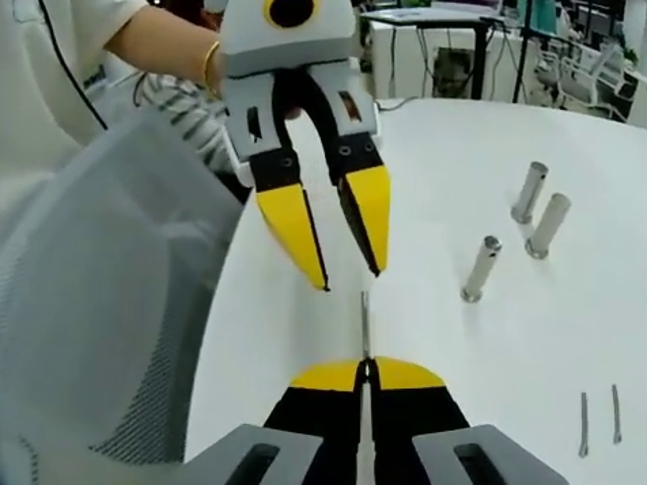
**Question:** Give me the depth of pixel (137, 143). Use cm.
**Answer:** Around 23.6 centimetres.

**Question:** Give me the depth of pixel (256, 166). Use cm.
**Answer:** Around 12.7 centimetres.

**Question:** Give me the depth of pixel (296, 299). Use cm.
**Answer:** Around 23.1 centimetres.

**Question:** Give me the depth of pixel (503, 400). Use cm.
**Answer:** Around 14.5 centimetres.

